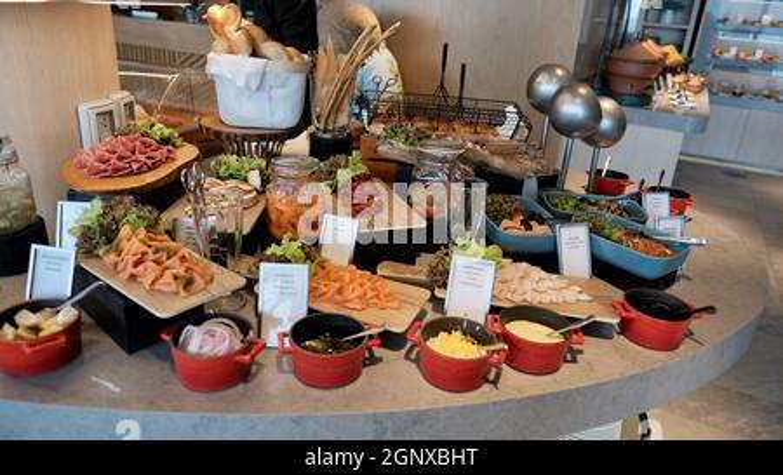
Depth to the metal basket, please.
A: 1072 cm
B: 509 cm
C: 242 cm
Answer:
C
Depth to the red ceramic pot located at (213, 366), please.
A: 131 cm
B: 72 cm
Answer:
A
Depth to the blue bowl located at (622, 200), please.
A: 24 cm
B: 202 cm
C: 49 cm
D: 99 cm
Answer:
B
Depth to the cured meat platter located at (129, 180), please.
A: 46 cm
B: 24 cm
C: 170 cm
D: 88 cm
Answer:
C
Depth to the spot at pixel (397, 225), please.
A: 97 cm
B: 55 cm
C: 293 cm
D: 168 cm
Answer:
D
